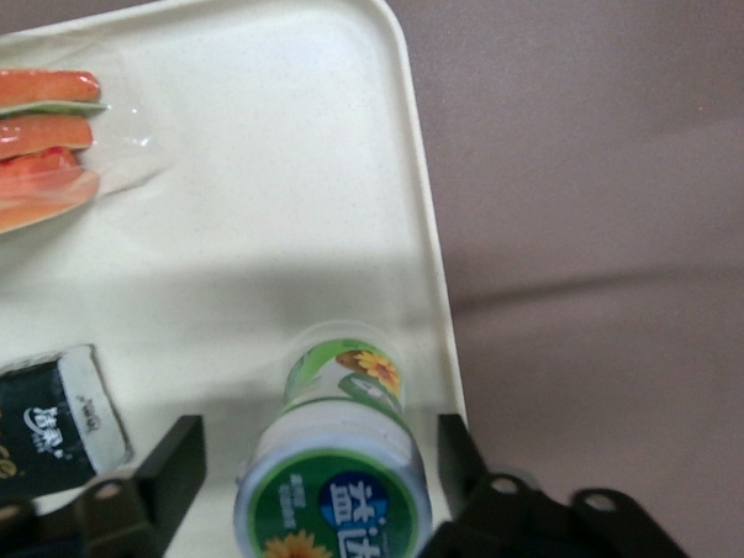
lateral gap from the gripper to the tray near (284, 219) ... 20mm to the left
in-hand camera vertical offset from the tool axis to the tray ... 65mm up
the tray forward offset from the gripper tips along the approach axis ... 50mm
